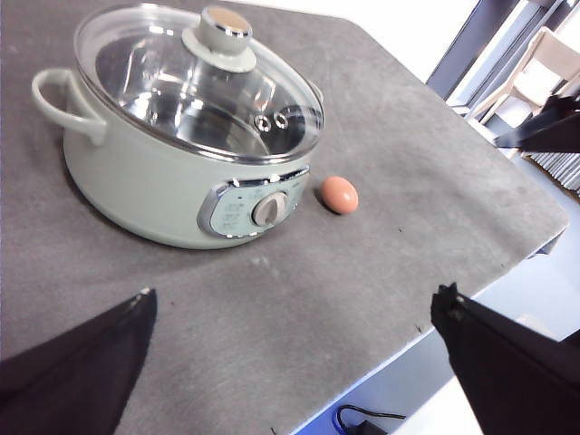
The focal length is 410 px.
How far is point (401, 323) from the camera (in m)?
0.47
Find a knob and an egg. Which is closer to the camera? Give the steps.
Knob: pixel (268, 212), depth ≈ 39.4 cm
Egg: pixel (339, 194), depth ≈ 54.9 cm
Comparison: 39.4 < 54.9
Answer: knob
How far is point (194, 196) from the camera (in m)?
0.35
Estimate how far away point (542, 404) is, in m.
0.09
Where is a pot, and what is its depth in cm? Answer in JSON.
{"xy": [186, 162], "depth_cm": 32.5}
